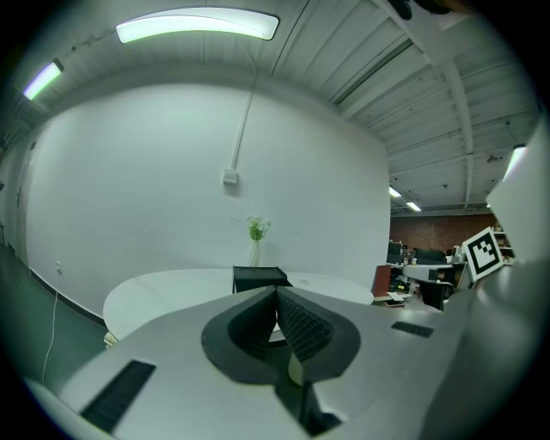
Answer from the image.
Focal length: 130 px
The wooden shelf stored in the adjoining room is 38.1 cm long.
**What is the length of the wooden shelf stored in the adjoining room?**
The wooden shelf is 38.1 cm long.

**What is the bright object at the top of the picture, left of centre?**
A ceiling light

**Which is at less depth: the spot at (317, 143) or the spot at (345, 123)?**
the spot at (317, 143)

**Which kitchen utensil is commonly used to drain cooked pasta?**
A colander

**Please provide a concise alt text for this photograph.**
A fisheye view from a gripper shows a white table with a vase of flowers against a plain wall, with an office area to the right.

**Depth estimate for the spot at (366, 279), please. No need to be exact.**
around 119cm

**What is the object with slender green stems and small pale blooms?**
It is a bunch of flowers standing in a vase.

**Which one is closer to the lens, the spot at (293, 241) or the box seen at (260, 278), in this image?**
the box seen at (260, 278)

